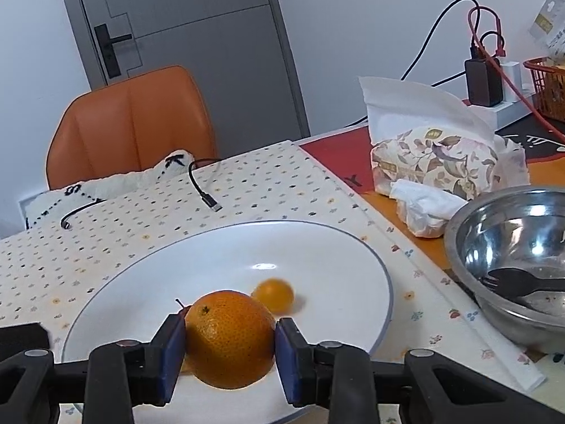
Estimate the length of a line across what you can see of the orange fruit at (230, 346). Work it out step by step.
Real span ≈ 3.2 cm
Edge pixels: (230, 290), (230, 388)
Apparent span = 388 - 290 = 98 px
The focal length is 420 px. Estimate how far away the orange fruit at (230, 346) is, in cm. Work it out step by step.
Distance = focal length · real span / apparent span = 420 · 3.2 / 98 = 13.7 cm
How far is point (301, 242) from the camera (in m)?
0.305
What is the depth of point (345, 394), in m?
0.074
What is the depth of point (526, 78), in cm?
49.1
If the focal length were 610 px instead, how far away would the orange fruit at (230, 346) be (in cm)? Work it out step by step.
Distance = focal length · real span / apparent span = 610 · 3.2 / 98 = 19.9 cm
